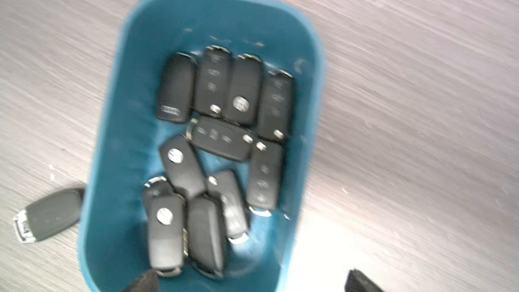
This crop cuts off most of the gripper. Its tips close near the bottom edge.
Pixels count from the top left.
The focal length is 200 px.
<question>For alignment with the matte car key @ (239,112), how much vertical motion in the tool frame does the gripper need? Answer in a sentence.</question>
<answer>The matte car key @ (239,112) is 4.2 cm up.</answer>
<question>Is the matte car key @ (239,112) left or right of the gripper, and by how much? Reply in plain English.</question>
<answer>2.1 cm to the left to line up with the matte car key @ (239,112).</answer>
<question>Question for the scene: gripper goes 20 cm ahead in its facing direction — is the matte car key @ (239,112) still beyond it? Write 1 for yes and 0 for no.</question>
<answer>0</answer>
